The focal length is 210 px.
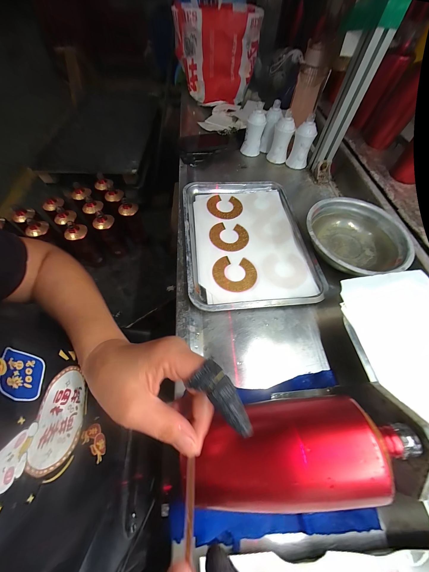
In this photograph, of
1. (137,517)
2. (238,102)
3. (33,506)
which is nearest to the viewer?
(33,506)

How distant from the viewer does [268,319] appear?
0.360 metres

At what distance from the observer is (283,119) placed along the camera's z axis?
0.562 m

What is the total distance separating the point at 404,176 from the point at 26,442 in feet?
2.862

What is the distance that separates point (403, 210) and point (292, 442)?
584 millimetres

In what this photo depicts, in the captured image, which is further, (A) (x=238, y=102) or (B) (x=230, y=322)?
(A) (x=238, y=102)

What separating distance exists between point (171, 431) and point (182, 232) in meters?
0.362

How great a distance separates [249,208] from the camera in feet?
1.637

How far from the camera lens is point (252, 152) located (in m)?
0.637

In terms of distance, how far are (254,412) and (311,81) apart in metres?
0.777

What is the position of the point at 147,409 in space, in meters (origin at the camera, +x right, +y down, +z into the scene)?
(-0.051, 0.095, 0.157)

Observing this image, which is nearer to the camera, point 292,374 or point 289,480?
point 289,480

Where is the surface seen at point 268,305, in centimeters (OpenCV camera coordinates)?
(9.2, 3.3, 35.3)

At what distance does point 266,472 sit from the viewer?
179 millimetres

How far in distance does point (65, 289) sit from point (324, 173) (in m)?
0.678

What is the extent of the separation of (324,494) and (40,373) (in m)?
0.259

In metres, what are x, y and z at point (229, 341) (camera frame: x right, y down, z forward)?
(0.025, 0.091, 0.338)

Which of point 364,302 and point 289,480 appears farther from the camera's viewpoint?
point 364,302

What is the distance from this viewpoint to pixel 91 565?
0.735 feet

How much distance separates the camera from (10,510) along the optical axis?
15.1cm

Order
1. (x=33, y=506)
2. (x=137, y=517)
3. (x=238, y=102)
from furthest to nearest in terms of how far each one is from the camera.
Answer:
(x=238, y=102) → (x=137, y=517) → (x=33, y=506)

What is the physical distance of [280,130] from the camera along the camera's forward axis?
0.571m

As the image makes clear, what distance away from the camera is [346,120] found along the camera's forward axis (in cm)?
49.2
